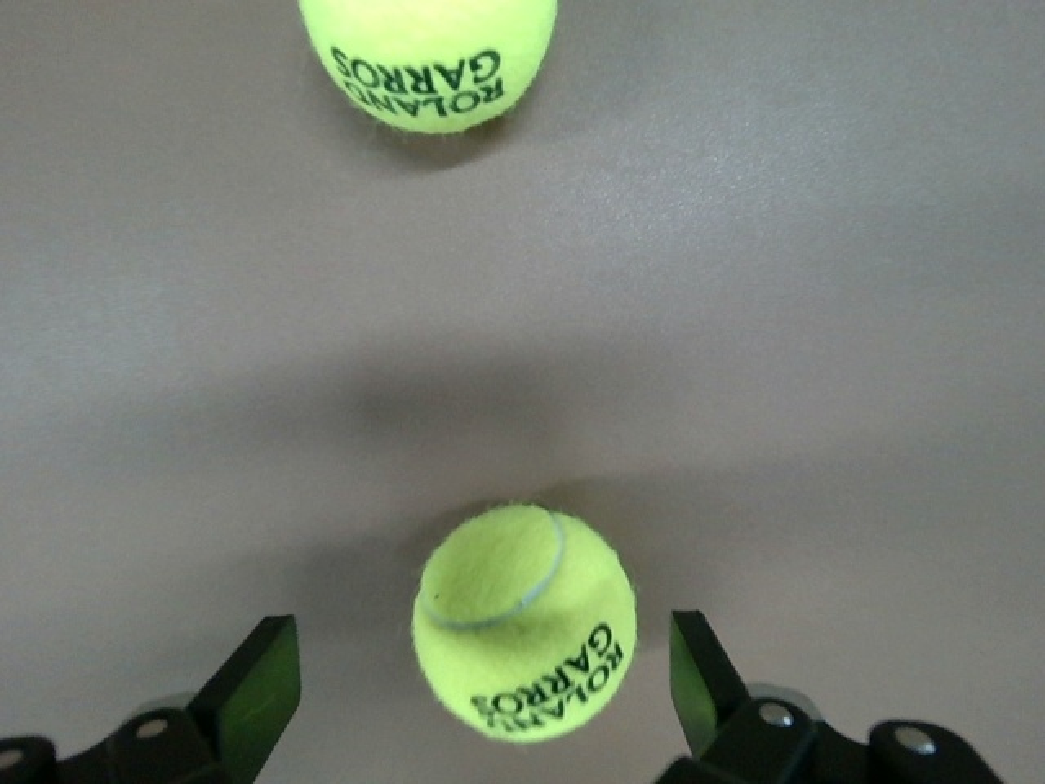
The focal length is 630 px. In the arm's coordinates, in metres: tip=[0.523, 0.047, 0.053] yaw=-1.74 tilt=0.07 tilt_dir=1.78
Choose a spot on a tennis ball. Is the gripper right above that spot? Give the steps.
Tennis ball: pixel (524, 605)
Where the gripper would land: (485, 623)
Offset right in the picture ~ 0.010 m
Offset up in the picture ~ 0.005 m
Picture right, in the arm's axes = (cos(yaw), sin(yaw)) = (cos(-1.74), sin(-1.74)) = (-0.168, -0.986)
Picture up, in the arm's axes = (-sin(yaw), cos(yaw)) = (0.986, -0.168)
Move = offset right * picture right + offset up * picture up = 0.010 * (-0.168, -0.986) + 0.005 * (0.986, -0.168) = (0.003, -0.011) m
Target = tip + move = (0.523, 0.047) + (0.003, -0.011) = (0.526, 0.036) m
Length of the move = sqrt(0.003**2 + (-0.011)**2) = 0.011 m
Lined up (within 0.02 m)? 0.011 < 0.02, so yes
